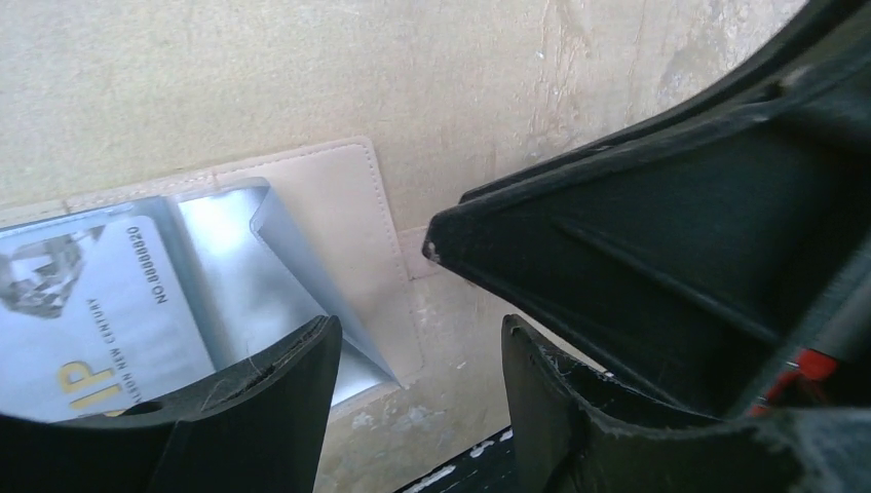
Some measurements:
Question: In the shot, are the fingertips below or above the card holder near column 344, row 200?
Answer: below

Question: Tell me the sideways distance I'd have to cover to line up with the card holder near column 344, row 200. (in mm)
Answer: left: 31 mm

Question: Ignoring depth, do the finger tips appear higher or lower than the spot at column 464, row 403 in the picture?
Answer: higher

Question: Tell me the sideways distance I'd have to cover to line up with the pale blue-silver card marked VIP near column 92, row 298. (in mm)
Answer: left: 95 mm

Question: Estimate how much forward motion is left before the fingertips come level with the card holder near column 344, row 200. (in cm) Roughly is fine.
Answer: 5 cm

